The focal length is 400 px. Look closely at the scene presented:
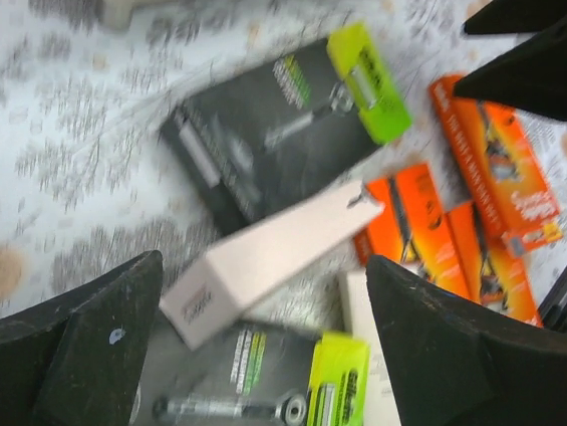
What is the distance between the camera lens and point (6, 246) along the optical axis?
8.83 inches

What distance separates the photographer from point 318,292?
332 millimetres

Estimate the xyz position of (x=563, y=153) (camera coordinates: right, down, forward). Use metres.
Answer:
(0.401, -0.086, 0.576)

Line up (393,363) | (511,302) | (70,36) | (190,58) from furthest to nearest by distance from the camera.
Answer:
(511,302)
(190,58)
(70,36)
(393,363)

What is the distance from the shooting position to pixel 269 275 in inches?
7.74

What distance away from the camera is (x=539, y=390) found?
5.7 cm

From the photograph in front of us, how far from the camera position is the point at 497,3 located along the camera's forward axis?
0.32 meters

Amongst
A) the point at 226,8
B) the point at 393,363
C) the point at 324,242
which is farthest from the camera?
the point at 226,8

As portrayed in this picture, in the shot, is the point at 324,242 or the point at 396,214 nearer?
the point at 324,242

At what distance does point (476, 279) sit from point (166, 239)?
0.31 meters

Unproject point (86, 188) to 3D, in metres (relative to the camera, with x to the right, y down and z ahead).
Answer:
(-0.128, -0.016, 0.250)

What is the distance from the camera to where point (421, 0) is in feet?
1.49

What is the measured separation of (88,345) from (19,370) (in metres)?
0.03

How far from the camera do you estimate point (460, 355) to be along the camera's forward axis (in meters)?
0.08

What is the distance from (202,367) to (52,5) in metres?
0.25

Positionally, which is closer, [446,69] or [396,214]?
[396,214]

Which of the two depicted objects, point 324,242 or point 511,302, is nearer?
point 324,242

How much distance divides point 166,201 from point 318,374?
0.16 meters

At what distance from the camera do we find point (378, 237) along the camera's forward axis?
34.3cm

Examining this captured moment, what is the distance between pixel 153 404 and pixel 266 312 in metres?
0.12

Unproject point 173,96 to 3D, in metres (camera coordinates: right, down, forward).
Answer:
(-0.082, -0.086, 0.288)

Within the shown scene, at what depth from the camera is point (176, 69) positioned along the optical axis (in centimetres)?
29.2

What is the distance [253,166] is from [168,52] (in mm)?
118
